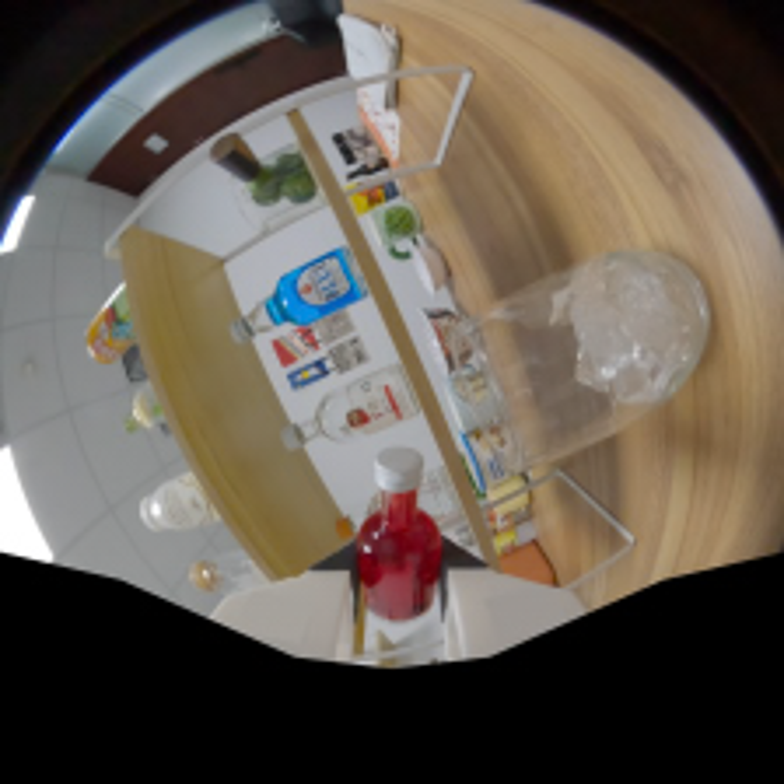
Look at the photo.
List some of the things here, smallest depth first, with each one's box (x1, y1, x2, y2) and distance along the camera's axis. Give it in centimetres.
glass pitcher with ice: [448, 252, 710, 472], 8.2 cm
bowl of green limes: [248, 150, 318, 206], 15.3 cm
blue liquor bottle: [231, 248, 368, 343], 17.5 cm
clear glass bottle: [280, 364, 420, 452], 19.1 cm
white bottle: [140, 472, 220, 532], 20.6 cm
clear glass bottle: [189, 550, 270, 595], 23.0 cm

